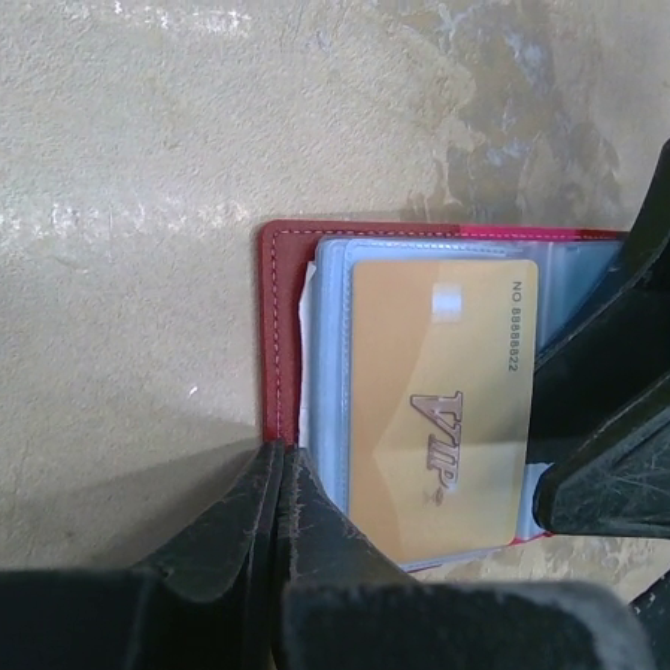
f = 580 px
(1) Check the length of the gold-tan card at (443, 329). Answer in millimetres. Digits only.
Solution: 84
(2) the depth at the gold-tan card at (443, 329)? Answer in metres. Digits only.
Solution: 0.153
